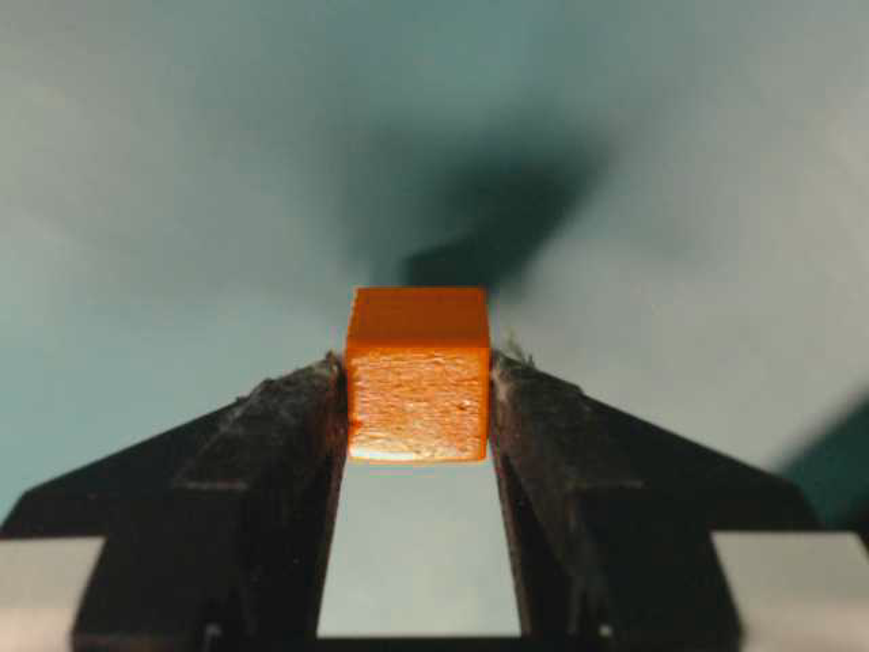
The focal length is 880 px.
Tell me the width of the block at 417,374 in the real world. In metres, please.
Roughly 0.022m

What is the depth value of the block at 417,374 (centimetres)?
Roughly 13.9cm

